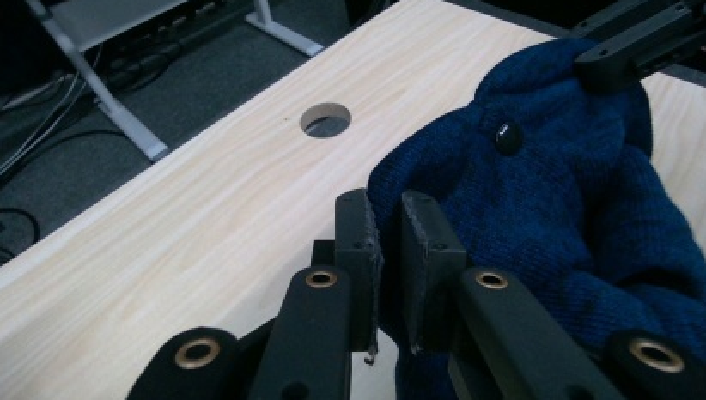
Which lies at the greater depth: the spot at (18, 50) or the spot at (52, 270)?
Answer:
The spot at (18, 50).
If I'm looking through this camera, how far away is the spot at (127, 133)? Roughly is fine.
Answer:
1510 millimetres.
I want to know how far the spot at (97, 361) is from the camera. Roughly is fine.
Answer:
242 millimetres.
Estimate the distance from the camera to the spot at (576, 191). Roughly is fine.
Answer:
158 millimetres.
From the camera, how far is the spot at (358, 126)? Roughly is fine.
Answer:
351 millimetres.
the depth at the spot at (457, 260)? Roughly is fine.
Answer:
76 millimetres.
